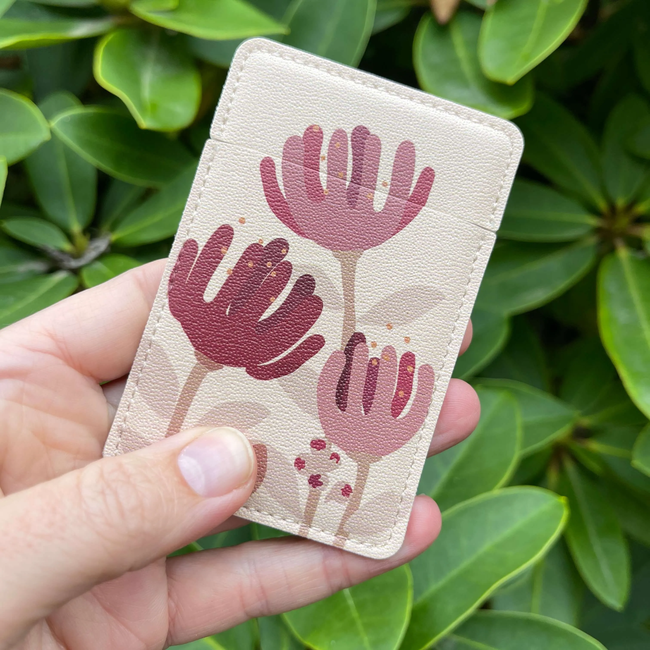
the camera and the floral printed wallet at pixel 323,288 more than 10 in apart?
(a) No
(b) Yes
(a)
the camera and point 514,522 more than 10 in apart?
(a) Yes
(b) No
(b)
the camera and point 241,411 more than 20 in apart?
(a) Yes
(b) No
(b)
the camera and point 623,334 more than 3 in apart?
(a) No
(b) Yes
(b)
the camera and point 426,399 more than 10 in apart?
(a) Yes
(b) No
(b)
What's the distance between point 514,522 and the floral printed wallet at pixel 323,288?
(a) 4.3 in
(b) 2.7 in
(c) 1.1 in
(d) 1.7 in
(b)
